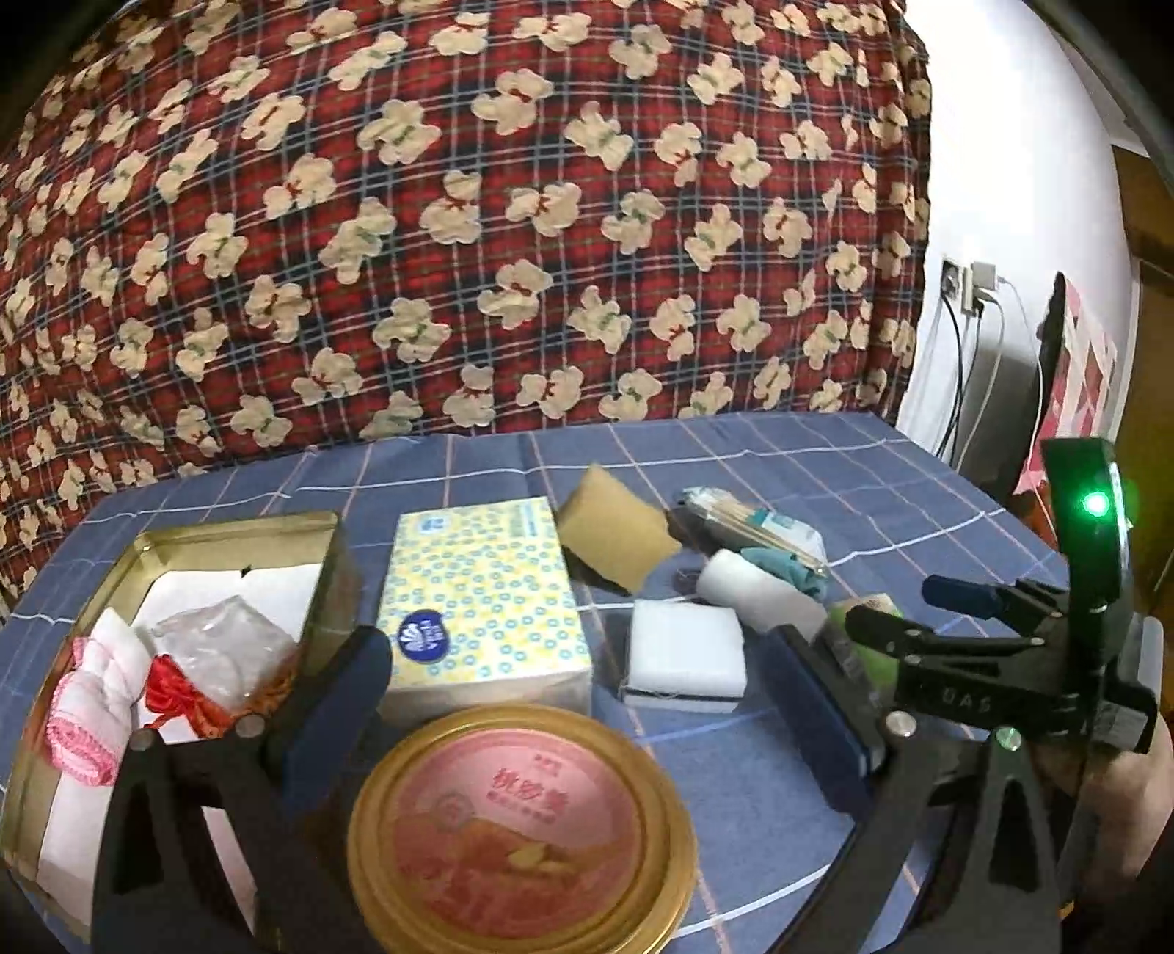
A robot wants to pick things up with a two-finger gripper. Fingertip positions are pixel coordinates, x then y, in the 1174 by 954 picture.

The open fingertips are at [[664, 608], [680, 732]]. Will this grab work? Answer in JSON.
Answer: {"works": true}

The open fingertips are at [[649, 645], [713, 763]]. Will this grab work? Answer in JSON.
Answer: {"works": false, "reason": "finger_hits_object"}

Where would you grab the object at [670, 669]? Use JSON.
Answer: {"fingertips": [[602, 657], [755, 669]]}

